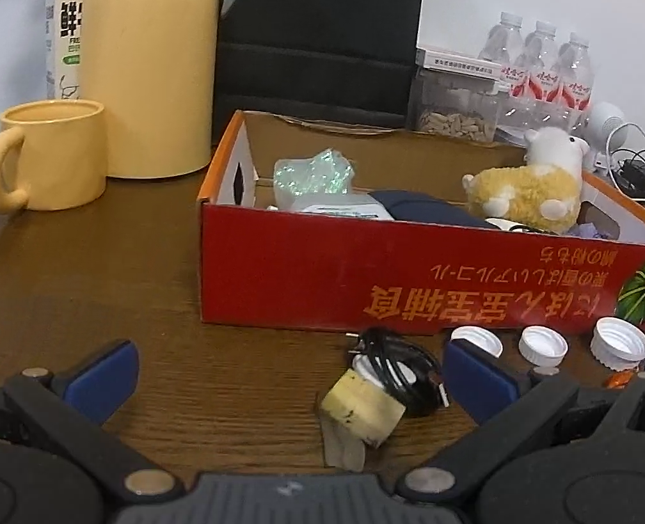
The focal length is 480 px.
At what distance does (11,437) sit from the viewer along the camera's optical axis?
0.259 ft

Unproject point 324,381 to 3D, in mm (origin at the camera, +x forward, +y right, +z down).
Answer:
(227, 1, 58)

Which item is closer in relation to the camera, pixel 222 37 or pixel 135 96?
pixel 135 96

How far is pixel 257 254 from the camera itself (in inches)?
9.06

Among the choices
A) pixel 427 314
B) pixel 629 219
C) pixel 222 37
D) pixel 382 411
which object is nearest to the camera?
pixel 382 411

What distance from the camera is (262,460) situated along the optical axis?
17.9cm

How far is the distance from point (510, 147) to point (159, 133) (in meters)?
0.345

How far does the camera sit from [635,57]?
64.4cm

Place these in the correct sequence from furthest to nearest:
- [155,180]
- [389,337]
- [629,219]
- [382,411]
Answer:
1. [155,180]
2. [629,219]
3. [389,337]
4. [382,411]

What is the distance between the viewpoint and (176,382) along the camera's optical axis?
211mm

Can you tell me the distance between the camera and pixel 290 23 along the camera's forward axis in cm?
51.1

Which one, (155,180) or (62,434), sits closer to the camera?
(62,434)

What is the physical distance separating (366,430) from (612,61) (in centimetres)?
77.3

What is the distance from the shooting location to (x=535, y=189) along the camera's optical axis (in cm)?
37.0

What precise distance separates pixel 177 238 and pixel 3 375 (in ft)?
0.568

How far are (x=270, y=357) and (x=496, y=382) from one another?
0.477 feet

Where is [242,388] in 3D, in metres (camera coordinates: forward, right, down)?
(0.215, -0.037, 0.059)

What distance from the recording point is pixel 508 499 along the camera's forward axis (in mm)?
56

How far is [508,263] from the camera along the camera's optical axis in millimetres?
245

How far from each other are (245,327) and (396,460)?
11.1 centimetres

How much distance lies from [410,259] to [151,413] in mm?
143

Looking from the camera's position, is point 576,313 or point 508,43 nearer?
point 576,313

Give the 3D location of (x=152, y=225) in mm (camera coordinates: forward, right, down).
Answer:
(350, -130, -27)
